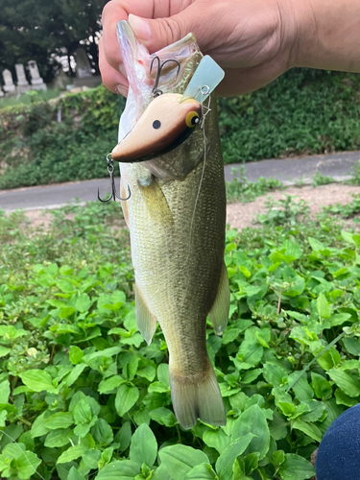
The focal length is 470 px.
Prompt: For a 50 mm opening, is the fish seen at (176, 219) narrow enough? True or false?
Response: False.

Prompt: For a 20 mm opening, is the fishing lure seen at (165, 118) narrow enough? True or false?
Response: False.

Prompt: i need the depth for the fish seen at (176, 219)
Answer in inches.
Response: 13.1 in.

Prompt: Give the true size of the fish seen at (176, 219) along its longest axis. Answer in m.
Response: 0.290 m.

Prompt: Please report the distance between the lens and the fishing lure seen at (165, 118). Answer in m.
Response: 0.286 m.

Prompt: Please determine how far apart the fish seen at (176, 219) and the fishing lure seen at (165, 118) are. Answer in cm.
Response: 7.6 cm.

